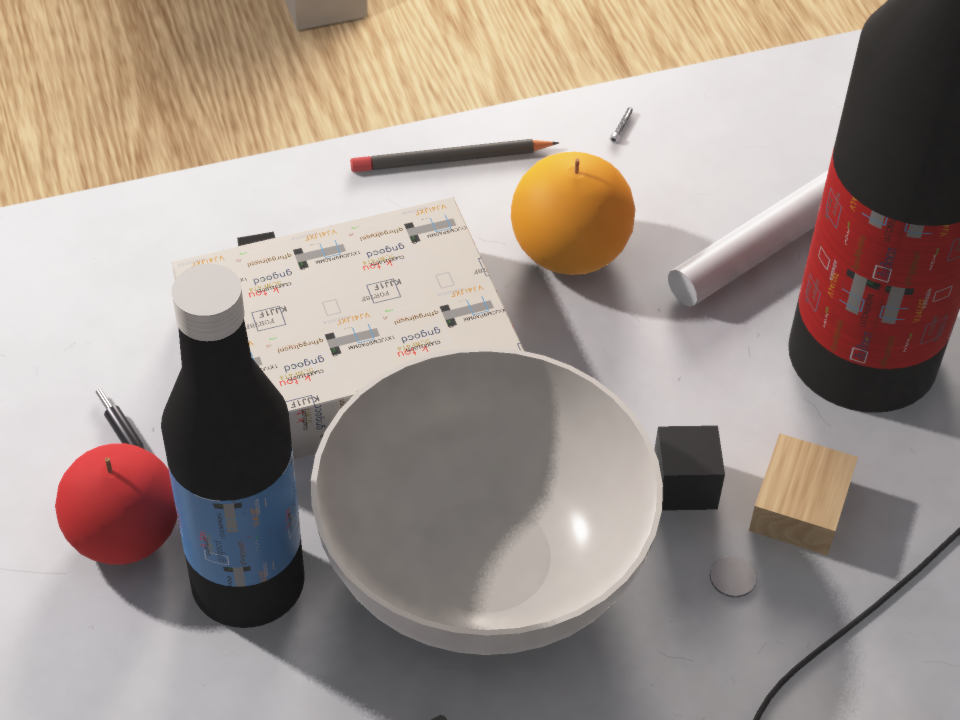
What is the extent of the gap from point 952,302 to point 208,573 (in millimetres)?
421

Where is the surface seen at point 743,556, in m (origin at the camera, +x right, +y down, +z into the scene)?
(0.142, 0.106, 0.986)

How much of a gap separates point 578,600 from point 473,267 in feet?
0.70

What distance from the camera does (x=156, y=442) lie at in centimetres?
102.6

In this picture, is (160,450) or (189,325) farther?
(160,450)

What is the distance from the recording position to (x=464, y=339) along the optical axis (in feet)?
3.35

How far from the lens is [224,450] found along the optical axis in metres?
0.84

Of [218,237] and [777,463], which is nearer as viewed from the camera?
[777,463]

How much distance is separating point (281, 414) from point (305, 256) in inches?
8.60

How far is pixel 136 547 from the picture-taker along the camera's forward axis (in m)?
0.94

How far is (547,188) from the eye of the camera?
1.07 metres

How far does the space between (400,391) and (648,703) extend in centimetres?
21.0

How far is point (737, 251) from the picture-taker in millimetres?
1095

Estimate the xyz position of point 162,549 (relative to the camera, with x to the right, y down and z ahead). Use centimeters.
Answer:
(-17.0, 10.1, 98.1)

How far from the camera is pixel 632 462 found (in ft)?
3.16

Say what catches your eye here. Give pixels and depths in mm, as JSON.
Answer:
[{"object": "block", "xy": [690, 467], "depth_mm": 982}, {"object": "plug", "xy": [119, 422], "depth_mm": 1023}]

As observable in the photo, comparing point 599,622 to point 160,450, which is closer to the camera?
point 599,622

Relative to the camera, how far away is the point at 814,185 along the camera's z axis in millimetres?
1130
